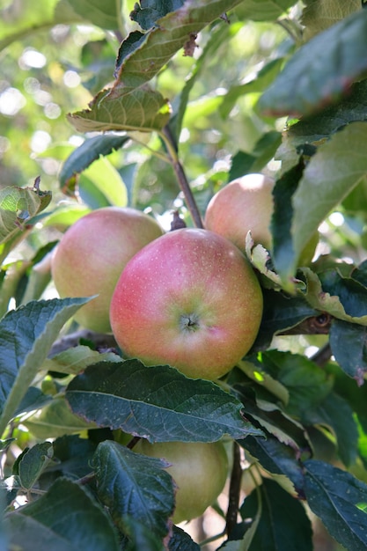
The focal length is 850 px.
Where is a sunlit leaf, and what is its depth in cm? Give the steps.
Location: (156, 402)
Edges: (68, 386), (260, 430)
Size in pixels = √((260 − 68)² + (430 − 386)²) = 197 px
Actual size ≈ 9.3 cm
Depth = focal length × actual size / size in pixels = 850 × 9.3 / 197 = 40.1 cm
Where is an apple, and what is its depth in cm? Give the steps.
Location: (187, 304)
Edges: (112, 305), (261, 302)
Size in pixels = √((261 − 112)² + (305 − 302)²) = 149 px
Actual size ≈ 7.5 cm
Depth = focal length × actual size / size in pixels = 850 × 7.5 / 149 = 42.8 cm
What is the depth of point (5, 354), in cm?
38.5
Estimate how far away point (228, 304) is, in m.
0.421
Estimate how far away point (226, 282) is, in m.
0.421
